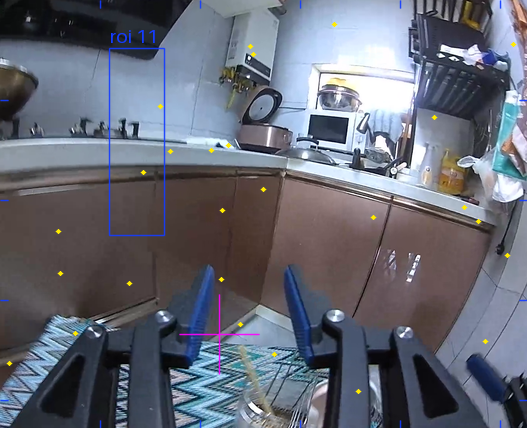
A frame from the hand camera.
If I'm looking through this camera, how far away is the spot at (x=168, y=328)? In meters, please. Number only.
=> 0.074
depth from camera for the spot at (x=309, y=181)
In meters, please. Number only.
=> 0.924
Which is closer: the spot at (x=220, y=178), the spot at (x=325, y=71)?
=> spot at (x=220, y=178)
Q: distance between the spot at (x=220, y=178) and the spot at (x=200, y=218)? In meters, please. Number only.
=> 0.125
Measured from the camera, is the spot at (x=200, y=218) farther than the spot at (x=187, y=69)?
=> No.
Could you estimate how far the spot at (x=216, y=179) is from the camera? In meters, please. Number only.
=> 0.638
